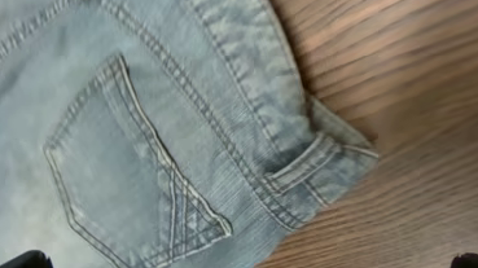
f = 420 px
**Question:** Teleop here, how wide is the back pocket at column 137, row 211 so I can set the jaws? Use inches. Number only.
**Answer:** 5.2

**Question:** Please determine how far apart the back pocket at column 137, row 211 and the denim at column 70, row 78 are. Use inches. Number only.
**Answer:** 4.1

